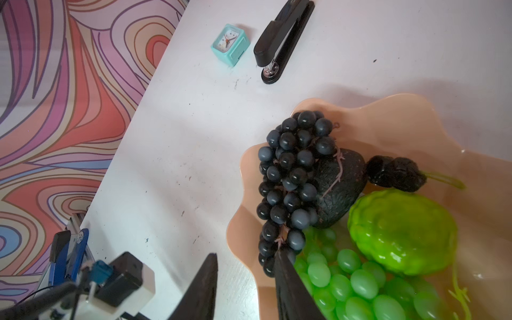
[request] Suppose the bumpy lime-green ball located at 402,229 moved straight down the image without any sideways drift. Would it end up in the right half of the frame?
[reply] Yes.
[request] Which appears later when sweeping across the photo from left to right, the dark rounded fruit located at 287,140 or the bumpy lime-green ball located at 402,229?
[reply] The bumpy lime-green ball.
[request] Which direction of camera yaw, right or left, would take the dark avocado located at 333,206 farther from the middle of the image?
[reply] Left.
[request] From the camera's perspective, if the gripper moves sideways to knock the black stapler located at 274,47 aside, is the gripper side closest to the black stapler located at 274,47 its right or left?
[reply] Right.
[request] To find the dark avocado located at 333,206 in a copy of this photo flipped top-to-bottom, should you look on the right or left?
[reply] Right.
